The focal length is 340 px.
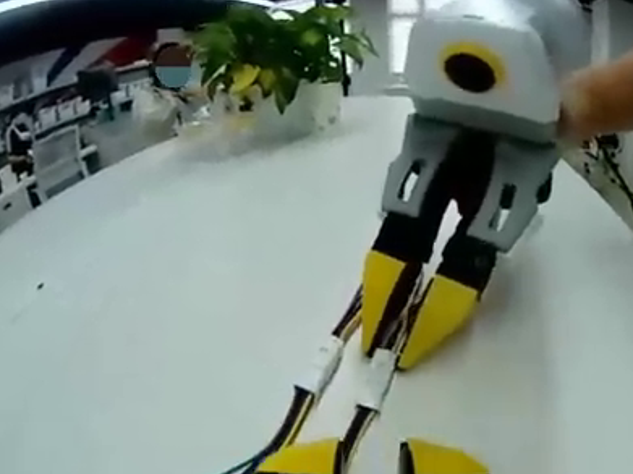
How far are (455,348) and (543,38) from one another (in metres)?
0.156

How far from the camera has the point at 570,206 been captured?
0.305 meters

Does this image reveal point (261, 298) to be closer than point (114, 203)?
Yes

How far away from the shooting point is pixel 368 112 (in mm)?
1064

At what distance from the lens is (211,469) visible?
0.113 m

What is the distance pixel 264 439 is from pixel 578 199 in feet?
1.350

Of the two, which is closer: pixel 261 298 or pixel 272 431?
pixel 272 431

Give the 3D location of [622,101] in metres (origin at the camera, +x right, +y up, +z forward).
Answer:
(0.214, 0.114, 0.161)

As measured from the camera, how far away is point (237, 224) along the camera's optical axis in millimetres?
333

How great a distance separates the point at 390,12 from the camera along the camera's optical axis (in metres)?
4.764

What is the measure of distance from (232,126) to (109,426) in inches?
23.10

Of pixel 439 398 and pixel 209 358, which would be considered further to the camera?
pixel 209 358

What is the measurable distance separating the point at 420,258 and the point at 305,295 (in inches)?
3.28

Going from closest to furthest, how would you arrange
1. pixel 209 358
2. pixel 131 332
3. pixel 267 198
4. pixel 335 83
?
1. pixel 209 358
2. pixel 131 332
3. pixel 267 198
4. pixel 335 83

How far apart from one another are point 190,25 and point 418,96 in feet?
22.849

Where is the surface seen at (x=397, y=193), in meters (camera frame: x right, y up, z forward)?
(0.040, 0.023, 0.170)

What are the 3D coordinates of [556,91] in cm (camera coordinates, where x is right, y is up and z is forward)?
(9.8, 6.8, 11.1)

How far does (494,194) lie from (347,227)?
0.160 m

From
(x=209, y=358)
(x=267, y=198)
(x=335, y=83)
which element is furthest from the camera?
(x=335, y=83)

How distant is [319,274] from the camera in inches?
9.25

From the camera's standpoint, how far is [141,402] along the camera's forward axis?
0.149 m

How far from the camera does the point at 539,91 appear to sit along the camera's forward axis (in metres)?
0.111

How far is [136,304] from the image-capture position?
9.04 inches
